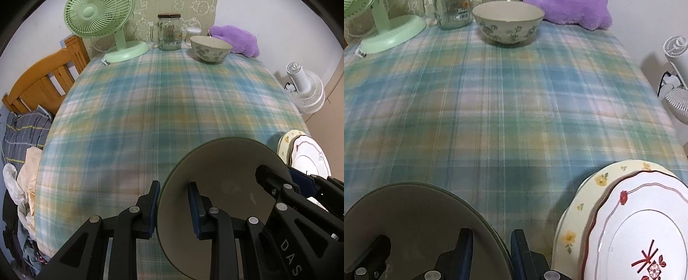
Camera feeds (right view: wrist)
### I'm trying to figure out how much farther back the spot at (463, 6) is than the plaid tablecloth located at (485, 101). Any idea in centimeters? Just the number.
9.6

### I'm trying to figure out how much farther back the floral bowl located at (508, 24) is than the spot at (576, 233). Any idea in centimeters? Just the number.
15.0

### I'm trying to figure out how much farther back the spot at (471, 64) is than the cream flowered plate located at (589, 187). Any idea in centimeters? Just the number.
15.5

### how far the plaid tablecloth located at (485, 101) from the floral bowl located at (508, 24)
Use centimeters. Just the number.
13.9

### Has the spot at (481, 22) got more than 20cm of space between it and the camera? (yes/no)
Yes.

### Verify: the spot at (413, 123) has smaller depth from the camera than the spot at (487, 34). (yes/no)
Yes.

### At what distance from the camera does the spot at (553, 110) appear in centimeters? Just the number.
28.4

